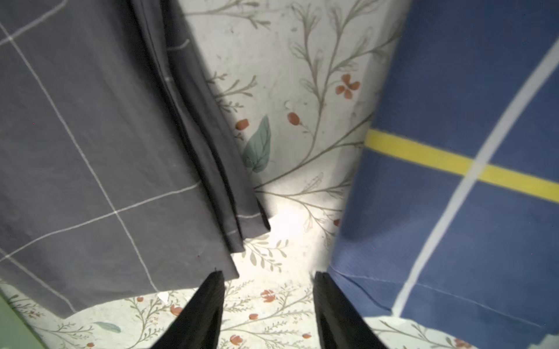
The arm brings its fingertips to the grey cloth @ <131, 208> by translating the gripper 0.091 m to the left, 0.012 m up and 0.039 m forward.
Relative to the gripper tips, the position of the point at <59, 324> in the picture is lower.
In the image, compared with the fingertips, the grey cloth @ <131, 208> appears higher.
